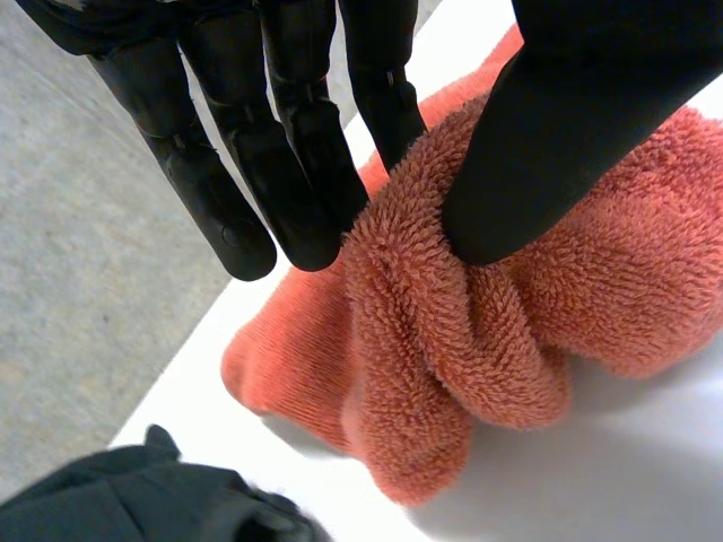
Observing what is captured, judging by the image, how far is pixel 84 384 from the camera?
0.556 m

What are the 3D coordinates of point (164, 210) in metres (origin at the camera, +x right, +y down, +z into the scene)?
(-0.268, -0.087, 0.598)

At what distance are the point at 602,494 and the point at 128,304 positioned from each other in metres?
0.589

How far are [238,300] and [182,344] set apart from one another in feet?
0.397

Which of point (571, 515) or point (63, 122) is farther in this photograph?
point (63, 122)

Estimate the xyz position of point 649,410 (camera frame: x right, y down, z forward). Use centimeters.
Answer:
(8.8, 4.2, 13.5)

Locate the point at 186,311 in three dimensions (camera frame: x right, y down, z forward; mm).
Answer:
(-246, 51, 619)

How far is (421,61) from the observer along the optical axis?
0.652 meters

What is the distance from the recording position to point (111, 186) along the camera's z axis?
564 millimetres

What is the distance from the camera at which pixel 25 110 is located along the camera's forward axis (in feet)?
1.689

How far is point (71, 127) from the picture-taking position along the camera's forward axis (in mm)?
539

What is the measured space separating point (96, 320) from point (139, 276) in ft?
0.246

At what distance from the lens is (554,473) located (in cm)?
14.3

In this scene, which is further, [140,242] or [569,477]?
[140,242]

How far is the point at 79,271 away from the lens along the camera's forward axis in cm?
55.0

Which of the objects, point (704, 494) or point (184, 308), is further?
point (184, 308)

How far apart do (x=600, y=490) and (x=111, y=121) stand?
635 millimetres

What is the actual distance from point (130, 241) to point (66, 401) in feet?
0.703

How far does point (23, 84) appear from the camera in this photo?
20.17 inches

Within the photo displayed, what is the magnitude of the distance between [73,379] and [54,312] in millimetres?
88

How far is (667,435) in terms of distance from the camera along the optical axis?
0.128 m
